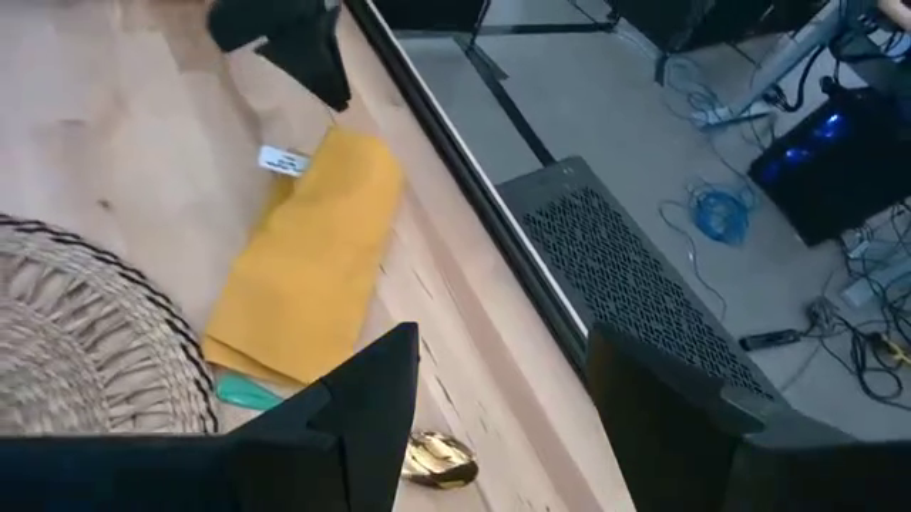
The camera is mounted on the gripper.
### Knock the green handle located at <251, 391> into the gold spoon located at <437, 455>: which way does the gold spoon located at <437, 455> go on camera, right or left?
Right.

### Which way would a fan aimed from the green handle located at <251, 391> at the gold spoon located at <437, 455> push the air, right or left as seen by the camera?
Right.

